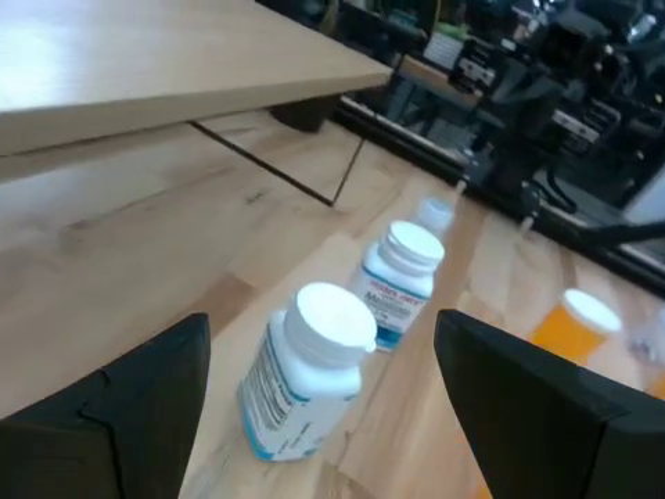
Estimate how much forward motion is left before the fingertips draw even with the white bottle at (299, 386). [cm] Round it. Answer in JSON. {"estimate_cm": 7}
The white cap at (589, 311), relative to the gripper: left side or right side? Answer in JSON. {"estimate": "right"}
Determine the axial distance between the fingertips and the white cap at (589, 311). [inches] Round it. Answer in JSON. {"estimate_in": 8}
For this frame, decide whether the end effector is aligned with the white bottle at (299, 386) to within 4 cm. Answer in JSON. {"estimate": false}
